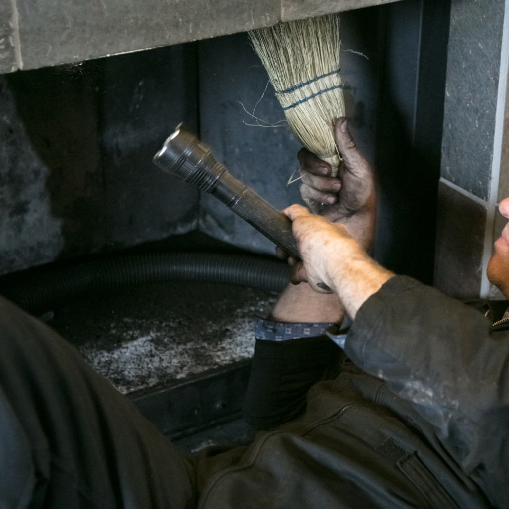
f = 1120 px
Report the depth value at the whisk broom near <306, 78>. (Unit: feet) Use a full sentence. The camera sees the whisk broom near <306, 78> at a depth of 5.1 ft.
